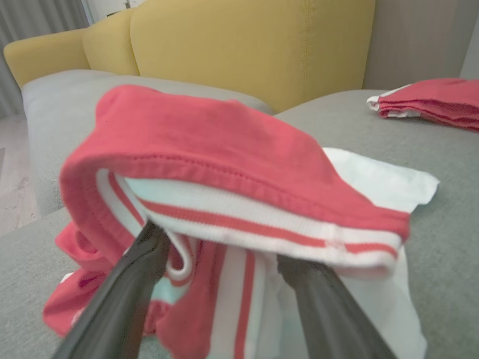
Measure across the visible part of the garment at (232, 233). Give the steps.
Real span ≈ 10.8 cm
Opposite edges: (67, 208), (397, 259)
Span in the image = √((397 - 67)² + (259 - 208)²) = 334 px
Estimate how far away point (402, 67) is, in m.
0.668
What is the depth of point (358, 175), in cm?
19.4
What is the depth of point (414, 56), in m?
0.638
